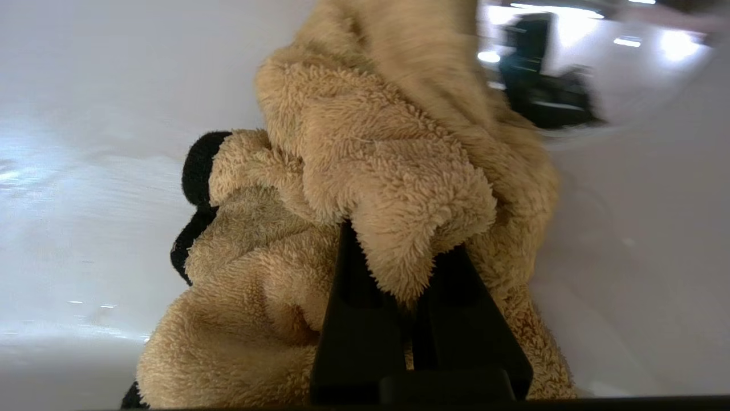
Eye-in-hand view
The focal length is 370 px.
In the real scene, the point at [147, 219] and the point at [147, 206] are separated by 0.5 cm, point to point.
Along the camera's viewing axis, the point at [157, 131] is 14.8 cm out.
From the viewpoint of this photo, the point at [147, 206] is 15.0 cm away.
